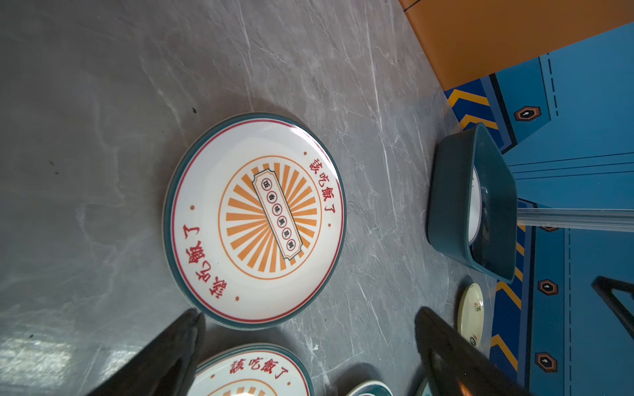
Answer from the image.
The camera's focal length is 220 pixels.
* **the dark teal plastic bin at x=467, y=149 ahead of fingertips along the gripper's pointing direction:** 313 mm
* **the dark teal plastic bin at x=467, y=149 lateral offset from jaws:** 281 mm right
